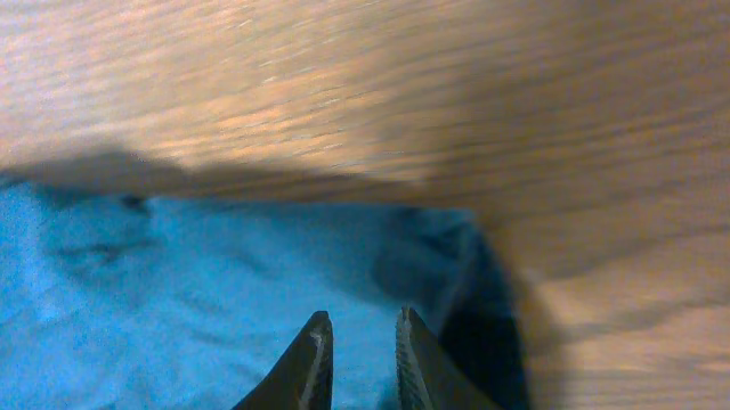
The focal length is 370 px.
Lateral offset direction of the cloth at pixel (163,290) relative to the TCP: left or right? left
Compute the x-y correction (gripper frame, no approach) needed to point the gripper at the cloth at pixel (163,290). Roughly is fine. left: 10 cm / down: 4 cm
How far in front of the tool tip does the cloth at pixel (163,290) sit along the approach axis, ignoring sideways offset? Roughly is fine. 7 cm
